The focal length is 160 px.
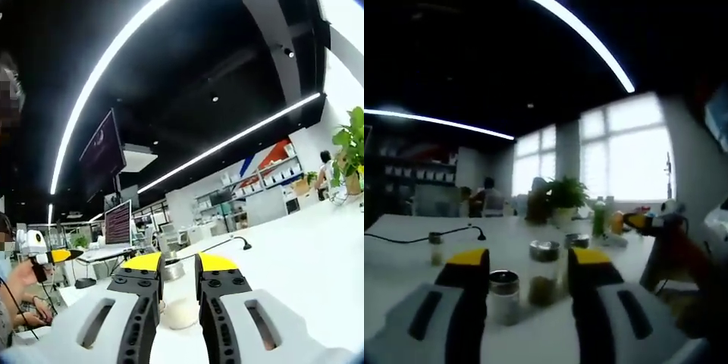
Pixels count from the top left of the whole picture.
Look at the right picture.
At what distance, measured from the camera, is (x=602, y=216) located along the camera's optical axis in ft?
2.463

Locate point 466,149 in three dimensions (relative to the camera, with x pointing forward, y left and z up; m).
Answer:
(5.031, 2.786, 1.149)

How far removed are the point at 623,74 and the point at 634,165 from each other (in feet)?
4.554

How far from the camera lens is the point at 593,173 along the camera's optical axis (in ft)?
9.244

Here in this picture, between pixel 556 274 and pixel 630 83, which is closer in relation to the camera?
pixel 556 274

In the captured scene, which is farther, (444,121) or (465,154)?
(465,154)

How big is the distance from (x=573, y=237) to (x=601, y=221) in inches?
19.37

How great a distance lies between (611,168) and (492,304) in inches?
105.56

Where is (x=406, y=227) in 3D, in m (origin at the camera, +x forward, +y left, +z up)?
(0.519, 0.662, -0.229)

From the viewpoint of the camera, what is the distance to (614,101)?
8.272ft

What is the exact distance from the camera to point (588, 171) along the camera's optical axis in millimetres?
2893

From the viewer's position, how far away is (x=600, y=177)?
2701 millimetres

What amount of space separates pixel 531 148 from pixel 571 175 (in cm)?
162.1

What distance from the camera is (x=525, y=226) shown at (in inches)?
40.61

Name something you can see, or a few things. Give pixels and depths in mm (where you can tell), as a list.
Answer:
- green bottle [599, 216]: 754 mm
- white table [396, 280]
- lidded jar [575, 241]: 300 mm
- black cable [407, 242]
- dark metal lid [504, 277]: 185 mm
- potted plant [563, 197]: 1157 mm

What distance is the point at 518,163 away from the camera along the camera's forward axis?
4.581 m

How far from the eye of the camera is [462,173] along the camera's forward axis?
15.715 ft

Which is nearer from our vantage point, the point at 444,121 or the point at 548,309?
the point at 548,309
